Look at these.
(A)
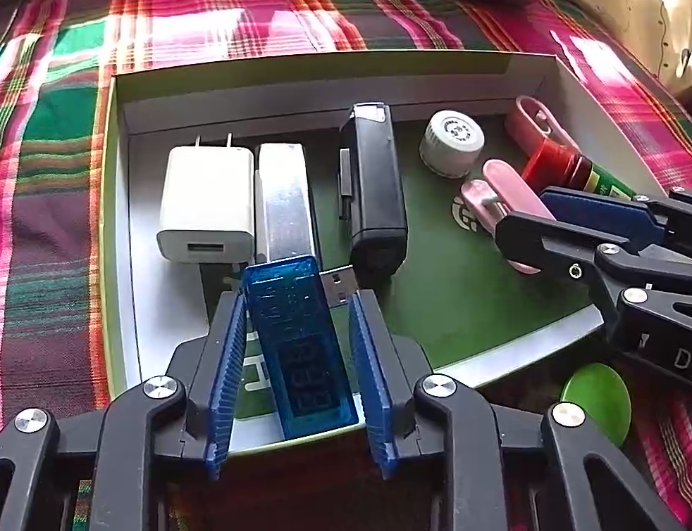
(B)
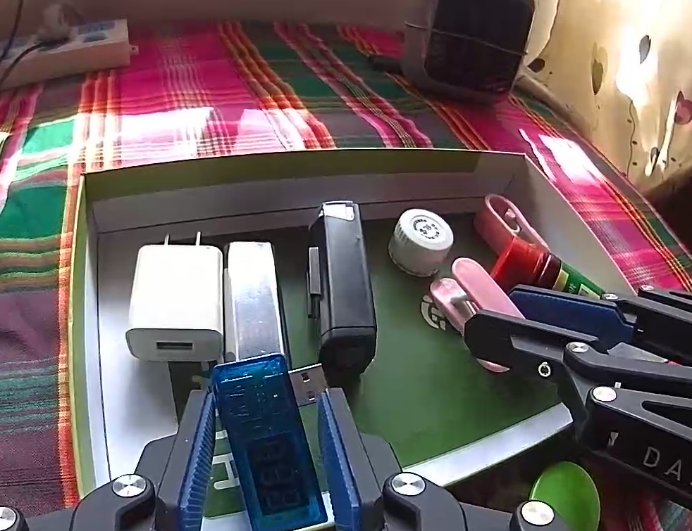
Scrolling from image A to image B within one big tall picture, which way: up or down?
up
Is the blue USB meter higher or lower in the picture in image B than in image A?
lower
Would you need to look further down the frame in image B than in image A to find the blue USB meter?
yes
